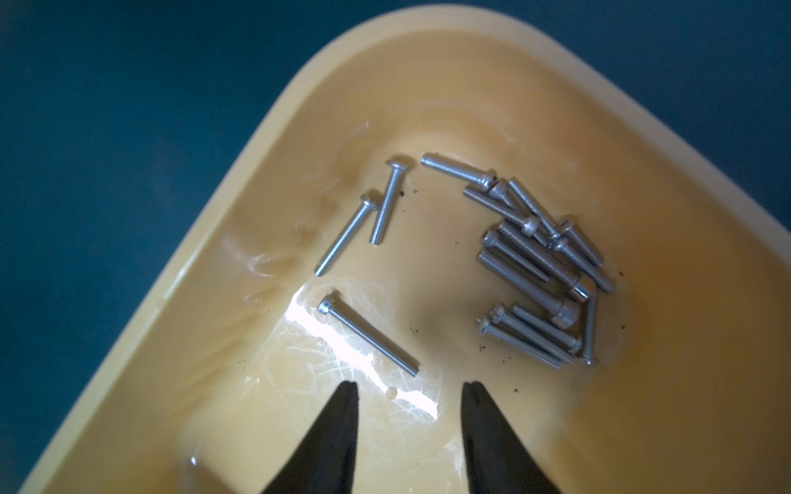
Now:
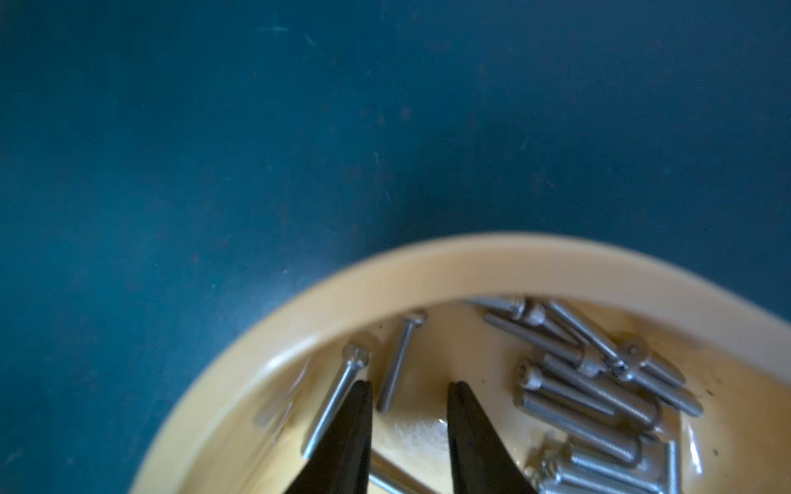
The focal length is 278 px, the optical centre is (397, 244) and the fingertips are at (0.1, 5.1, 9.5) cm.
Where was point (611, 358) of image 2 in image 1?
[549, 233]
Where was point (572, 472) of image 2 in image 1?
[511, 318]
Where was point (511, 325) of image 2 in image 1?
[479, 196]
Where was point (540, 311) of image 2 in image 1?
[502, 186]
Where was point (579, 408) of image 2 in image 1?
[522, 270]
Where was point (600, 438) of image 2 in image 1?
[534, 293]
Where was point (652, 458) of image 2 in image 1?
[572, 314]
